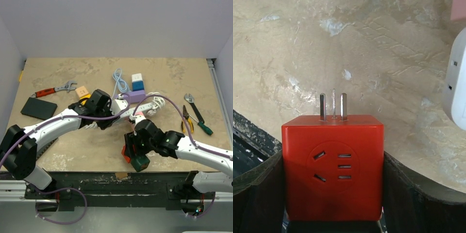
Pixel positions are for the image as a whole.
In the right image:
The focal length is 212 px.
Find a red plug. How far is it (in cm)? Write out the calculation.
Location: (332, 167)
Endpoints: (284, 163), (383, 163)
Size in the image = 383 - 284 = 99 px
Physical size ≈ 5.7 cm
Distance from the camera = focal length × physical size / size in the image = 212 × 5.7 / 99 = 12.2 cm
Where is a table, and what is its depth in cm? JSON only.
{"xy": [239, 53], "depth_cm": 23.9}
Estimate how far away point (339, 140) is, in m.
0.118
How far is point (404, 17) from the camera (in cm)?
17.9
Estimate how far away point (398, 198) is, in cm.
9.7
